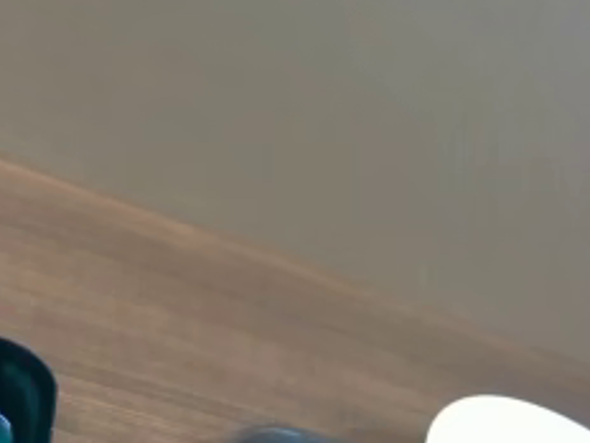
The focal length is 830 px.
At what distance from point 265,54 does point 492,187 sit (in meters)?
0.200

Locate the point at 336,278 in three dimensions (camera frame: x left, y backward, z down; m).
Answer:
(-0.029, -0.661, 0.045)

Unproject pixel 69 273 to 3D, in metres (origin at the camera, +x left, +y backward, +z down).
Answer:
(0.135, -0.482, 0.031)

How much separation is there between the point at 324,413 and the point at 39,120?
0.279 metres

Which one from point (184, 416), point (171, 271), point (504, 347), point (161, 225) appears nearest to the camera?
point (184, 416)

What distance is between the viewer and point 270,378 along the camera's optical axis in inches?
19.24

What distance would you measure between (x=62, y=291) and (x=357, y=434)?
18.7 centimetres

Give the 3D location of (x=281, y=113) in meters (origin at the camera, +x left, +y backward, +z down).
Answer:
(0.013, -0.598, -0.075)

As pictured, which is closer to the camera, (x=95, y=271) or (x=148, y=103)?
(x=95, y=271)

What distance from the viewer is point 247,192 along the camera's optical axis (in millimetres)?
620

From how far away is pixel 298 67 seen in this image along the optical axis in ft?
1.918

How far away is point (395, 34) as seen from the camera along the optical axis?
23.13 inches

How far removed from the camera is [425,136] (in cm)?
62.5

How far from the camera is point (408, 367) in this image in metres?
0.585

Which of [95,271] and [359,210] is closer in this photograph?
[95,271]

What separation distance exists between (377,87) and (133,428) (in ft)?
1.040

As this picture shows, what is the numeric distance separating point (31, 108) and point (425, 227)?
30.7cm

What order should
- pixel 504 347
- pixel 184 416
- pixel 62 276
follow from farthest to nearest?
pixel 504 347 > pixel 62 276 > pixel 184 416

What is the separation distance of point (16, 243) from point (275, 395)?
179mm

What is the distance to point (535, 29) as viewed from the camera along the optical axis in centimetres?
60.4

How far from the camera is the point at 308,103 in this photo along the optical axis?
59.8cm

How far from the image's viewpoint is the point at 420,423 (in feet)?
1.722

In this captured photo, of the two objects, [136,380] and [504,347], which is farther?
[504,347]
